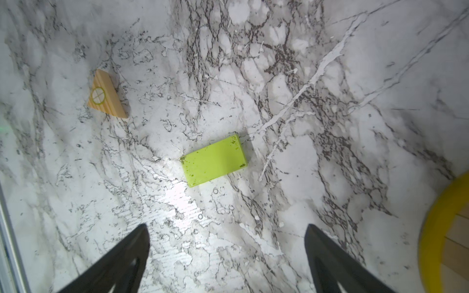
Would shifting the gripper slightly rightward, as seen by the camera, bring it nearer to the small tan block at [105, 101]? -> no
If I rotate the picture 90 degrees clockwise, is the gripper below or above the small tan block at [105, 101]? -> below
